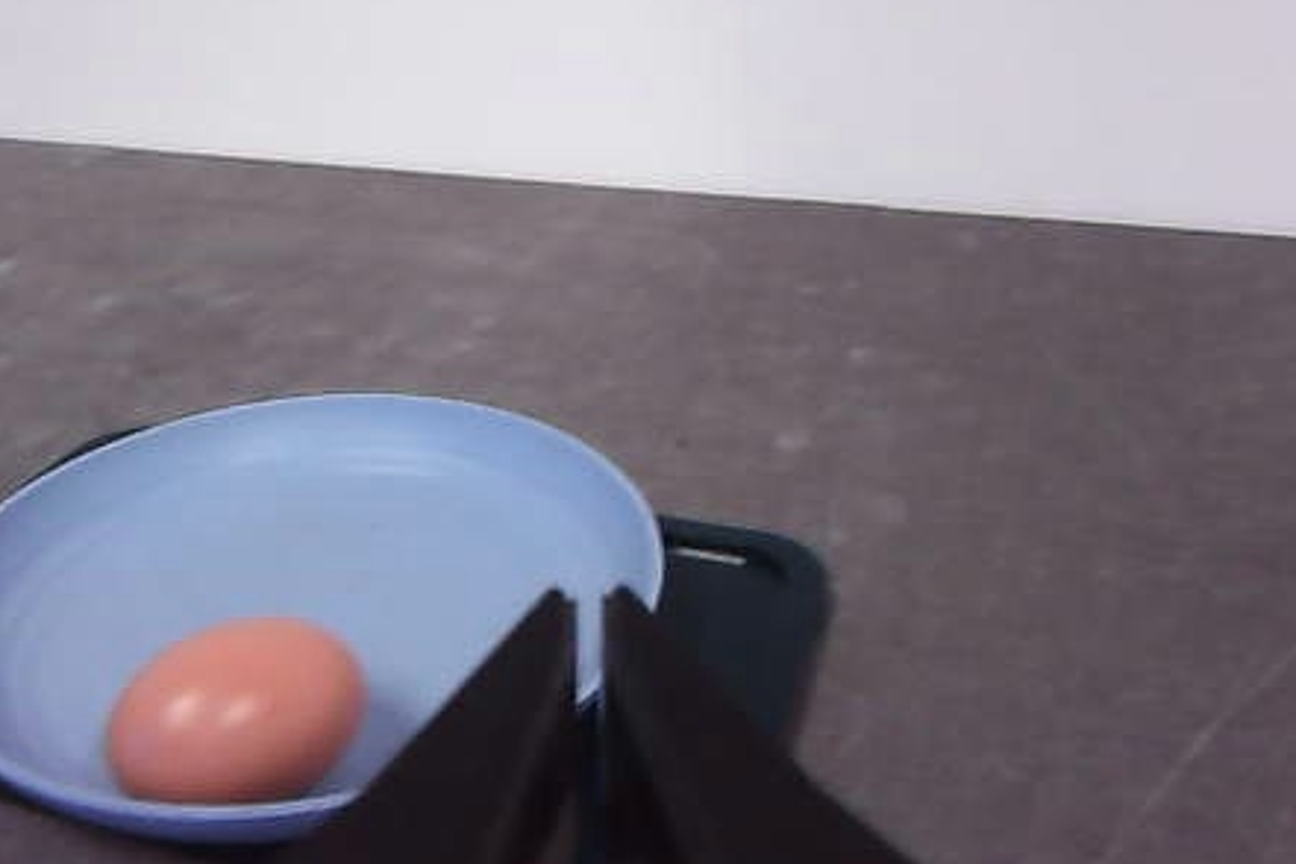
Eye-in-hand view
**Question:** Which half of the picture (left or right) would you mask so that the pinkish-tan egg at (242, 709) disappears?
A: left B: right
**Answer:** A

**Question:** After a pan to centre the blue plate at (392, 518) that stops halfway, on which side of centre does the blue plate at (392, 518) remain, left or right?
A: left B: right
**Answer:** A

